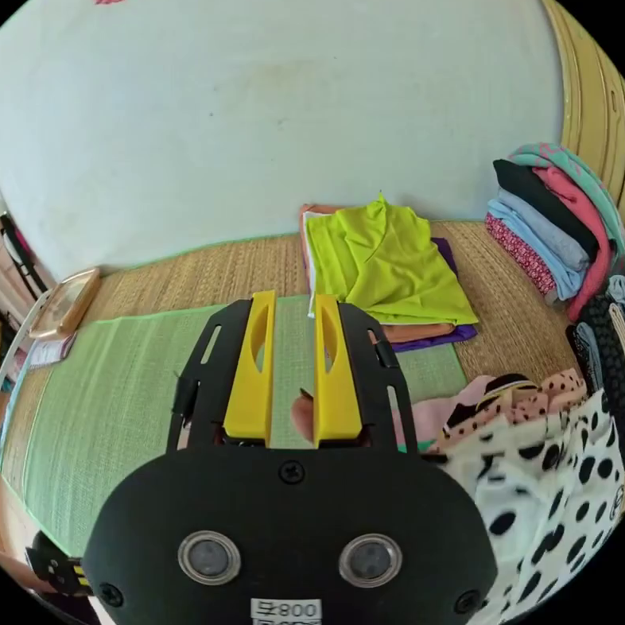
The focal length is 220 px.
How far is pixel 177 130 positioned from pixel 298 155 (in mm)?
388

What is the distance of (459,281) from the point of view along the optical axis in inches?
21.91

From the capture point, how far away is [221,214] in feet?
2.283

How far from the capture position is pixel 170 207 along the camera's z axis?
64.2 centimetres

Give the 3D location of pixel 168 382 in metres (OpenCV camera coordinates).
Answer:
(-0.342, 0.174, 0.451)

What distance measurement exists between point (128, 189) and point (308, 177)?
656 mm

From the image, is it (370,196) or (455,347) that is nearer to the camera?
(455,347)

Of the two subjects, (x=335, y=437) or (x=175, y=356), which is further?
(x=175, y=356)

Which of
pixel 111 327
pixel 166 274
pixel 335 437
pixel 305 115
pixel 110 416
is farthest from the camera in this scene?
pixel 166 274

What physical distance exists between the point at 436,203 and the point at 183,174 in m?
0.912

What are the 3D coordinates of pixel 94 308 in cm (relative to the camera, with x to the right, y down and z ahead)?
(-91.4, -0.2, 65.5)

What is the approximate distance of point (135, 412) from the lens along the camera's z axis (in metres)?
0.402

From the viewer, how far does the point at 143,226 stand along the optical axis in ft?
2.202

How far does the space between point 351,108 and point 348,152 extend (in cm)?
13.9

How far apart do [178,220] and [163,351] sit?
48.7 centimetres

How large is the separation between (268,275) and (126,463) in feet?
2.070

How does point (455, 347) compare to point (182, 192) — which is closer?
point (455, 347)

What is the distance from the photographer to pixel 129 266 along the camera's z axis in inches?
31.33

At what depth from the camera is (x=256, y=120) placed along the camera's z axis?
47.6 centimetres

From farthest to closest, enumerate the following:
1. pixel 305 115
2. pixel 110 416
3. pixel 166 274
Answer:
pixel 166 274
pixel 305 115
pixel 110 416

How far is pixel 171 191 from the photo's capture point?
596mm

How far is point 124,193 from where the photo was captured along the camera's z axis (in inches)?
21.92

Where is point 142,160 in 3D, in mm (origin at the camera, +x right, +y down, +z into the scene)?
(-551, -500, 490)
